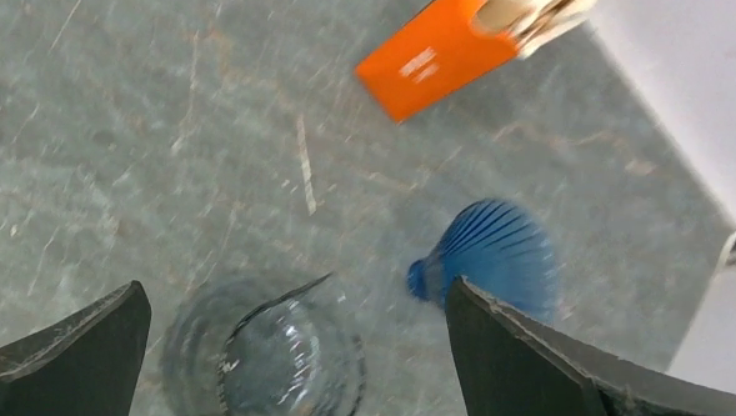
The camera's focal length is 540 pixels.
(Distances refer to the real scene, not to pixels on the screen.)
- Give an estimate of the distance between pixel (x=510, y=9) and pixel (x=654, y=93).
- 27.1 cm
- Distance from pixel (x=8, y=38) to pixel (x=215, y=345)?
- 22.3 cm
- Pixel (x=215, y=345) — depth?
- 32.9 cm
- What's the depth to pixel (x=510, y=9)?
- 37.1 cm
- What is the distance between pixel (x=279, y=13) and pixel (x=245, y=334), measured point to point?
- 24.2 cm
